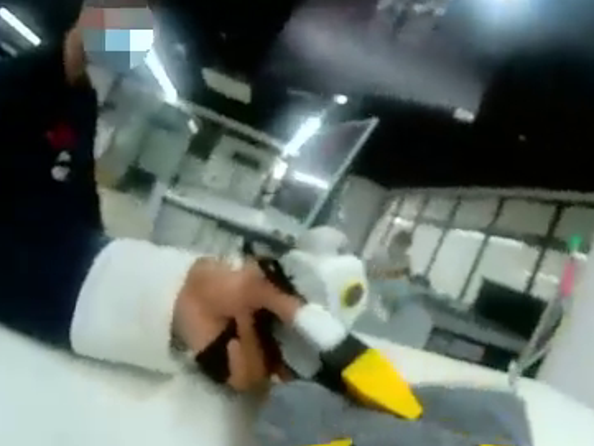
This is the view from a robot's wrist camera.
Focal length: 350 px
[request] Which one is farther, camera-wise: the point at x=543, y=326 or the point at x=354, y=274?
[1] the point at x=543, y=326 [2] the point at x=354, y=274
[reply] 1
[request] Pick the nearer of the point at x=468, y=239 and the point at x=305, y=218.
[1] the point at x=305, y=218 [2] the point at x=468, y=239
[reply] 1
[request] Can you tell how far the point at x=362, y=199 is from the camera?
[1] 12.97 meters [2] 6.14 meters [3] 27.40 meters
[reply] 2
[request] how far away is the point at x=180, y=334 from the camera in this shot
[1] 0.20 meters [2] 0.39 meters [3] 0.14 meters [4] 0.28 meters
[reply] 4
